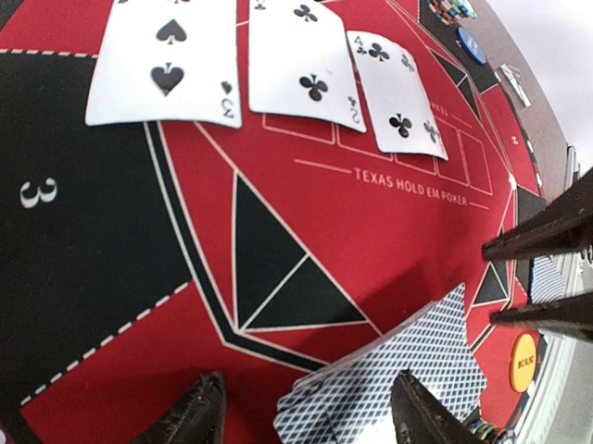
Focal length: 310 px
- How far from the orange disc at (523, 361) is point (69, 393)?
- ~283 millimetres
- depth from camera for the orange disc at (523, 361)
- ~193 millimetres
- Estimate the distance between the camera and point (69, 393).
- ~70 millimetres
- Tell me which of point (333, 152) and point (364, 410) sits nearer to the lens.
- point (364, 410)
- How far apart are point (173, 92) and point (364, 410) in real space, point to point?
- ~134 millimetres
- Along the viewing direction, how far away is point (173, 92)?
- ~99 millimetres
- What's the depth of point (511, 315) in this frame?
- ~117 millimetres
